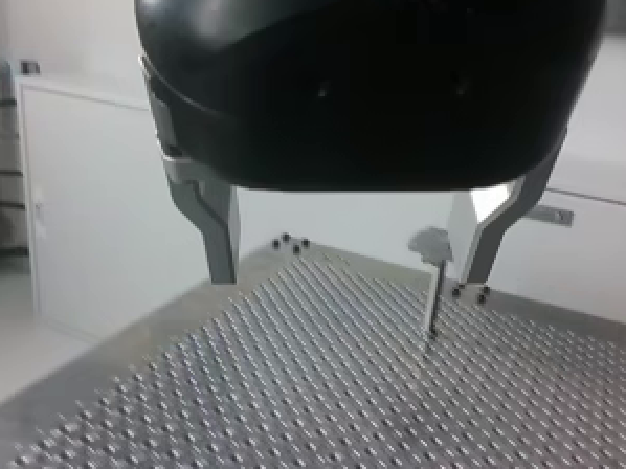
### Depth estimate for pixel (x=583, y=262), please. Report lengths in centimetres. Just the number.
116.0

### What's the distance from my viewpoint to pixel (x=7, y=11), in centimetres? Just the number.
189.9

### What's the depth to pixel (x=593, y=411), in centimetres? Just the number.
55.4

